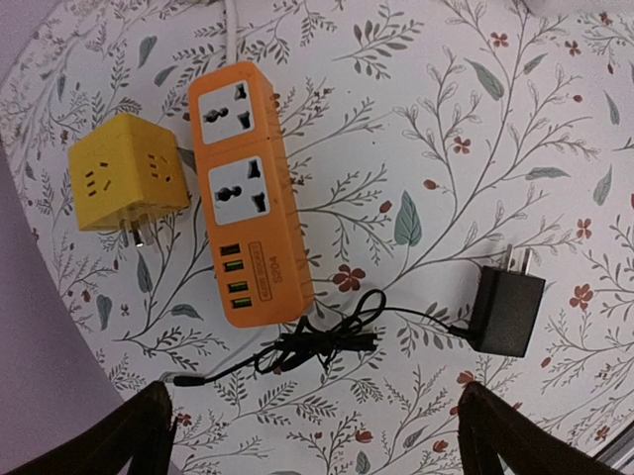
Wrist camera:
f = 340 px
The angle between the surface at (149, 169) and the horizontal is 89 deg.
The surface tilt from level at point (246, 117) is 0 deg.
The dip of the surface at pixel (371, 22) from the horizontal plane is 0 deg.
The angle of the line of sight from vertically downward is 11 deg.
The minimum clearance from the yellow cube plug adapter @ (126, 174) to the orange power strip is 2.4 centimetres.
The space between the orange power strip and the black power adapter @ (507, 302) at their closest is 9.4 centimetres.
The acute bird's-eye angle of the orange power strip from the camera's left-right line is 78 deg.
